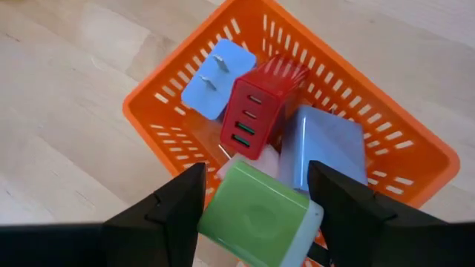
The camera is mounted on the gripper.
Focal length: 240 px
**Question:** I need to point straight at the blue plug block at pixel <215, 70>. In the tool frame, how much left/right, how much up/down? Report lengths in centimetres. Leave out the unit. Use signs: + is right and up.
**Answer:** -2.3, 4.0

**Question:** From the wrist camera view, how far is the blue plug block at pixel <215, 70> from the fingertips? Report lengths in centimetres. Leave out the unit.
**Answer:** 6.8

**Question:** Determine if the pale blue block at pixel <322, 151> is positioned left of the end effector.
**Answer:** No

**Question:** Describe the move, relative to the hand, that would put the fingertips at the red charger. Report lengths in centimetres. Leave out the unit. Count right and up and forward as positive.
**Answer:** -0.1, 2.7, 2.2

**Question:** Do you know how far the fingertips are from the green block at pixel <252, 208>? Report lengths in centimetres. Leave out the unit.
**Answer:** 3.3

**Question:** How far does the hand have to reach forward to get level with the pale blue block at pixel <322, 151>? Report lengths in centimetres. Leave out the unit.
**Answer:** 1.4

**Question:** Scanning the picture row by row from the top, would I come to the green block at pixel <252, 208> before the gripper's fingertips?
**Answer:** No

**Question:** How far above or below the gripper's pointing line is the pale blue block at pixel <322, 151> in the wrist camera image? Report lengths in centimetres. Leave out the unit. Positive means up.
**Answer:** 0.4

